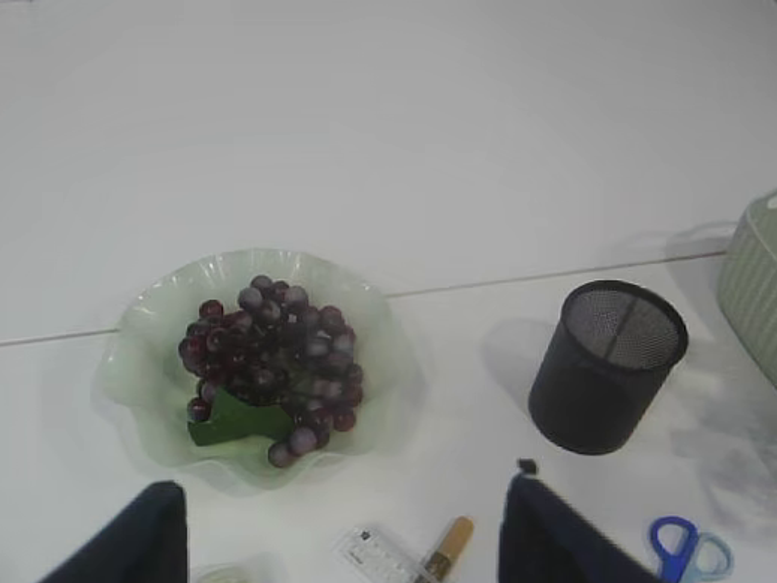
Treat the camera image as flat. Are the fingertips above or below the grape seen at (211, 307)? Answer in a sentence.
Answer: In the camera image, the fingertips are below the grape seen at (211, 307).
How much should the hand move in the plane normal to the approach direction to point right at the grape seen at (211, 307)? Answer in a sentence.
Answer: Go 0.095 m to the left and 0.108 m down.
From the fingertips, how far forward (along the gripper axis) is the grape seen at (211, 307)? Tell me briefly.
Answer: Around 0.425 m to go.
